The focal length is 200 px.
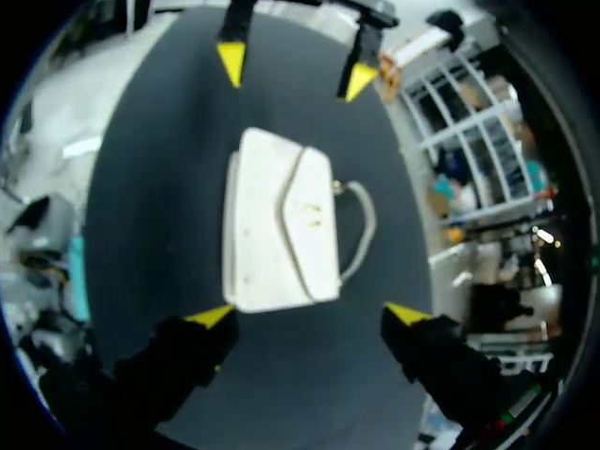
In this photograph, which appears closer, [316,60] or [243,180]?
[243,180]

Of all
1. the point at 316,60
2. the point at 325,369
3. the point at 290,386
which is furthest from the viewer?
the point at 316,60

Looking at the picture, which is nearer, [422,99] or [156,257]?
[156,257]

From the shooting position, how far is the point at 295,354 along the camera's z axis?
0.237 metres

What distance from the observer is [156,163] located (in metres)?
0.204

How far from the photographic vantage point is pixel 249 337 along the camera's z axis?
0.216 meters

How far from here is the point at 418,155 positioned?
2308mm

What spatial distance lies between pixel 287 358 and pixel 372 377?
0.203 m

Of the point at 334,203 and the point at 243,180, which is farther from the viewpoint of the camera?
the point at 334,203

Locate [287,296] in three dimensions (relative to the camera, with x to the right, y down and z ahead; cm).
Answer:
(-1.3, 7.3, 19.7)

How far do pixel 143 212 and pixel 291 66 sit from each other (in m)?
0.437

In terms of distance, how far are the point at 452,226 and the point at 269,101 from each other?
2.753m

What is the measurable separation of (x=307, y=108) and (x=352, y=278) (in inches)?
13.08

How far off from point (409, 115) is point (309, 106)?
327.4cm

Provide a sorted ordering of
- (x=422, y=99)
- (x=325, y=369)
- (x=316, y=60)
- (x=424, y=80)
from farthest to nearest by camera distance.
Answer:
(x=422, y=99) → (x=424, y=80) → (x=316, y=60) → (x=325, y=369)

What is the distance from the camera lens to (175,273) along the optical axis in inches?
7.59

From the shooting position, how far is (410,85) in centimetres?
240.7

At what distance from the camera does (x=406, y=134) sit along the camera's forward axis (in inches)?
90.51

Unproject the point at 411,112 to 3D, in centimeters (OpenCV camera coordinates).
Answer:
(188.2, -195.6, 268.6)

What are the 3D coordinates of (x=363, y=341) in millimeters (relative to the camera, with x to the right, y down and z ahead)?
(109, 203, 296)

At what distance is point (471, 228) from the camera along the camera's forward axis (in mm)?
2030

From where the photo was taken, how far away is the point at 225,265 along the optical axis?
0.216 metres

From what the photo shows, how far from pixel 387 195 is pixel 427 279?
25.4cm
